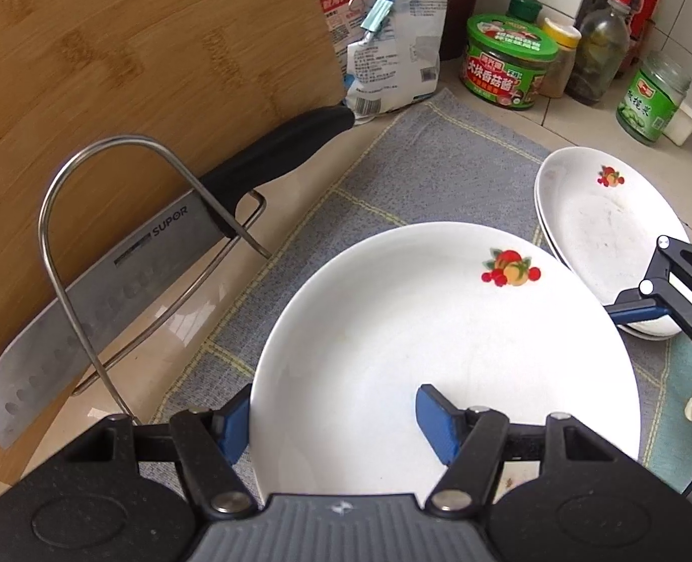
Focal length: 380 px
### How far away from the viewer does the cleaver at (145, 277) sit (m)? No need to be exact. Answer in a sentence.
The cleaver at (145, 277) sits 0.17 m from the camera.

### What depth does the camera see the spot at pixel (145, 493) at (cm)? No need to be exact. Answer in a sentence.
The spot at pixel (145, 493) lies at roughly 5 cm from the camera.

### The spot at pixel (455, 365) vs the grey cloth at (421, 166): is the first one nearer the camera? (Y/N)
Y

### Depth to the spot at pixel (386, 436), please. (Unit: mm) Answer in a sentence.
Along the camera's viewing axis, the spot at pixel (386, 436) is 145 mm out.

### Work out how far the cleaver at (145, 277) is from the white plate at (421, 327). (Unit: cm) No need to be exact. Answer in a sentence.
The segment joining the cleaver at (145, 277) and the white plate at (421, 327) has a length of 14 cm.

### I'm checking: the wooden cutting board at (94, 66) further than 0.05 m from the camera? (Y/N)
Y

